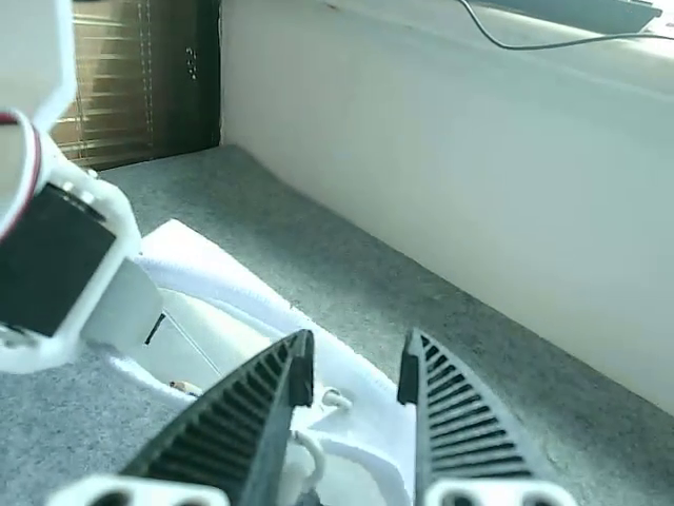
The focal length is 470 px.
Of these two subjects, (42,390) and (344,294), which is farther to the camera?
(344,294)

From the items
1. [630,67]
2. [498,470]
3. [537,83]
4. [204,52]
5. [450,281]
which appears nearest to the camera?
[498,470]

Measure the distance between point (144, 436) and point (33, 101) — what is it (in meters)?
0.283

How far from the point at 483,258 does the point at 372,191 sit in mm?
161

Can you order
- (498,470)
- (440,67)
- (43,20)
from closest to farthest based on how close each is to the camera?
(498,470)
(43,20)
(440,67)

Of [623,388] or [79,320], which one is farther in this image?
[623,388]

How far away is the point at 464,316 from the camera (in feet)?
1.603

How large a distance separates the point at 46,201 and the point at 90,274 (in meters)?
0.024

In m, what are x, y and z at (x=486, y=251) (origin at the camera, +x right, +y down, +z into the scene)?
(0.142, -0.002, 0.495)

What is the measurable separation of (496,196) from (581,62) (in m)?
0.147

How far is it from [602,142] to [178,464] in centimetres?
40.3

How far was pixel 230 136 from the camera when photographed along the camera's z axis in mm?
761

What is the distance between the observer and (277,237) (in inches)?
21.97

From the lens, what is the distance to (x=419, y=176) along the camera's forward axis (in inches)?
20.61

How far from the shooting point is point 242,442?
8.9 cm

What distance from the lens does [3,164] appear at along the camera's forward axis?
0.328 ft

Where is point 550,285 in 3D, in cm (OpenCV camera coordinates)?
(19.3, 3.0, 45.8)

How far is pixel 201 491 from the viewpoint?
7.2cm

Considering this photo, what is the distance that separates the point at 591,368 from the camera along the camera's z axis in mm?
454

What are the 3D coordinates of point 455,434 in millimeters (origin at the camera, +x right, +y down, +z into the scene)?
(20, 34, 89)

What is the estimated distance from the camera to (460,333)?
1.525ft

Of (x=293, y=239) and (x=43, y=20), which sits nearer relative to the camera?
(x=43, y=20)

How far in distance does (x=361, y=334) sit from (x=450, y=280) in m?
0.147
